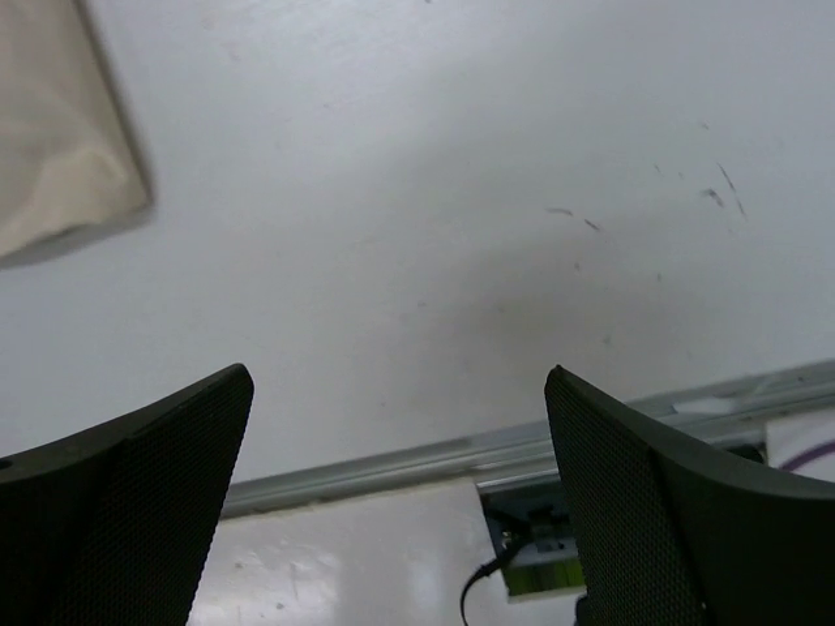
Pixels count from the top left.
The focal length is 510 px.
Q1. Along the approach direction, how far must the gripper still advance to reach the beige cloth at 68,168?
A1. 18.2 centimeters

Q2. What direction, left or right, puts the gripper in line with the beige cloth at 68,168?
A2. Left

